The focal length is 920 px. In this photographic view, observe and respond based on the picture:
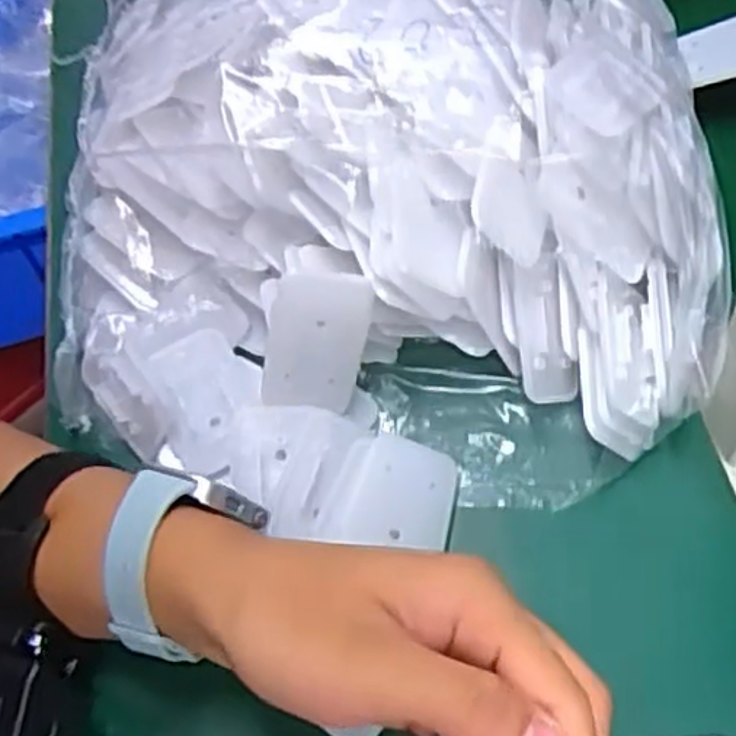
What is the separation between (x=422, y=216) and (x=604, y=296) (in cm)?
8.9

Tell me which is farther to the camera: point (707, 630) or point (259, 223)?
point (259, 223)

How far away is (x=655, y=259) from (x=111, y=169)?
0.261m

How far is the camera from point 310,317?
41.2cm

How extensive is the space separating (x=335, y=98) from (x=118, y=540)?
22.0 cm

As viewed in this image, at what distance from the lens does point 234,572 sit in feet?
0.964

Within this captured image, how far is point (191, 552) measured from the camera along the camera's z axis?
30.8cm

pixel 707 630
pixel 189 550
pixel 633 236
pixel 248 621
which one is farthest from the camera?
pixel 633 236

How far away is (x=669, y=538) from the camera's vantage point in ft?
1.276

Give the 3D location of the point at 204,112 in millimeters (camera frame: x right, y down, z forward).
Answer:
(-83, -130, 469)

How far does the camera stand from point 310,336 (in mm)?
415

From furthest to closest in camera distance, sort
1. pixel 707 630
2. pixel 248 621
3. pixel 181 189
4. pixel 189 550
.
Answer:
1. pixel 181 189
2. pixel 707 630
3. pixel 189 550
4. pixel 248 621

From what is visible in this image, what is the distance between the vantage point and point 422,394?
43.9 centimetres

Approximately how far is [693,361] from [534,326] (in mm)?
69

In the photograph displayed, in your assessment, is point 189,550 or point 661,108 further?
point 661,108

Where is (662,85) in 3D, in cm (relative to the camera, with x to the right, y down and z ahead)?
(13.6, -13.1, 42.5)

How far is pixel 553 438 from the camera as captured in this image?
41.8 cm

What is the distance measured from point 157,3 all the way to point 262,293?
192mm

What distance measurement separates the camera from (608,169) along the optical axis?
396mm

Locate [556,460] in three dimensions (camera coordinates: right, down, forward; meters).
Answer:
(0.085, 0.042, 0.413)

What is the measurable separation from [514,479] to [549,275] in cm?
9.4

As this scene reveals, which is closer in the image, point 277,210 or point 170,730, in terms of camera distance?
point 170,730

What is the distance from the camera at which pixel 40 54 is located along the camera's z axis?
2.615 ft
